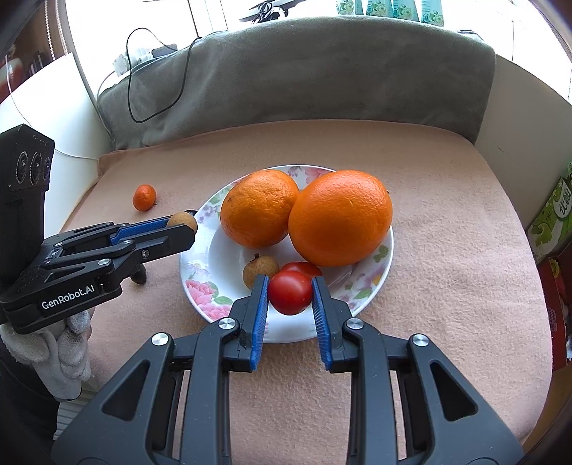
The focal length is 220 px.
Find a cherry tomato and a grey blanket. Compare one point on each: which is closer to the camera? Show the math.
Cherry tomato: pixel (289, 288), depth ≈ 10.8 cm
Grey blanket: pixel (342, 67), depth ≈ 24.7 cm
Compare the depths: 10.8 < 24.7
Answer: cherry tomato
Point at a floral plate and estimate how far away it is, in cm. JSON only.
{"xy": [211, 267], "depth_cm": 18.0}
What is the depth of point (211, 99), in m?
0.304
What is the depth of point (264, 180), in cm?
16.2
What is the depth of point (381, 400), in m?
0.041
